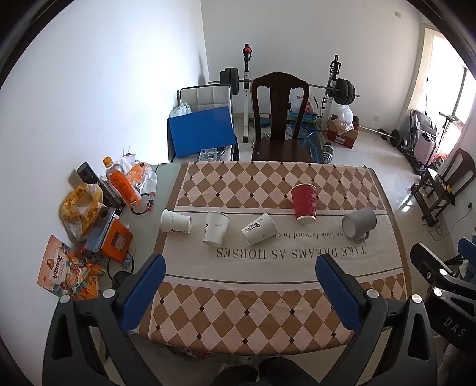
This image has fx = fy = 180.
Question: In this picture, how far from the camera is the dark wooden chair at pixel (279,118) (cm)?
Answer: About 125.5 centimetres.

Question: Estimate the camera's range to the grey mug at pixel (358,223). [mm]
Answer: About 475 millimetres.

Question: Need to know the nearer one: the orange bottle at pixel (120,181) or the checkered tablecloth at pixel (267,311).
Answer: I'd say the checkered tablecloth.

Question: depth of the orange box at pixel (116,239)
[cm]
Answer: The camera is 47.6 centimetres from the orange box at pixel (116,239).

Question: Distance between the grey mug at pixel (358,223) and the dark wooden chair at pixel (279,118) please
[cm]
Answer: roughly 104.4 centimetres

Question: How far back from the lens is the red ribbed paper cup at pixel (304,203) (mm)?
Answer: I'd say 538 millimetres.

